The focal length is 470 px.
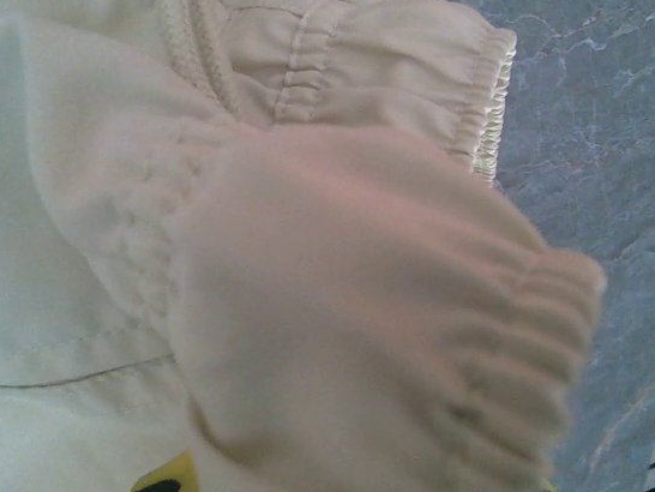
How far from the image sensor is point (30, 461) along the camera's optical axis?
16.2cm

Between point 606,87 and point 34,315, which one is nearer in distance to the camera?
point 34,315

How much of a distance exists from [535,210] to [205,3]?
6.67 inches

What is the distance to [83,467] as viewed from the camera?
0.164 meters

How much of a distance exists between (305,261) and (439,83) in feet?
0.310

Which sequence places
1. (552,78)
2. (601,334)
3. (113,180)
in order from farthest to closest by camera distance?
(601,334) > (552,78) > (113,180)

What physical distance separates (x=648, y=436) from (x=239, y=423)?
0.365 metres

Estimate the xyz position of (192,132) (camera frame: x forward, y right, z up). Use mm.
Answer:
(115, -33, 28)

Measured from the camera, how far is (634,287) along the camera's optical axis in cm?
26.6

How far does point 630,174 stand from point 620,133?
0.080 ft

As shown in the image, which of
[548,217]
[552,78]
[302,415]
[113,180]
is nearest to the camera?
[302,415]

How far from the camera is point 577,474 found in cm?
30.8

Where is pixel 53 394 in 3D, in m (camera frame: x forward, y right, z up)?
(0.143, -0.083, -0.045)

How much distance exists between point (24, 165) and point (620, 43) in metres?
0.241

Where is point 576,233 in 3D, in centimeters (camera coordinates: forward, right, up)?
(23.7, 12.8, 0.6)

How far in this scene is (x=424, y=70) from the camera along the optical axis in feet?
0.483

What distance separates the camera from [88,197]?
0.384ft

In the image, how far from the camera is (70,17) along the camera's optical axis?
0.445 feet

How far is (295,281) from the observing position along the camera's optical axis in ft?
0.262

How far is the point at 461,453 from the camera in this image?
0.068 m

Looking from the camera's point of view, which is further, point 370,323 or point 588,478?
point 588,478

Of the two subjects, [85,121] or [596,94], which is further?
[596,94]

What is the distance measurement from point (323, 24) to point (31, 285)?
0.118 meters
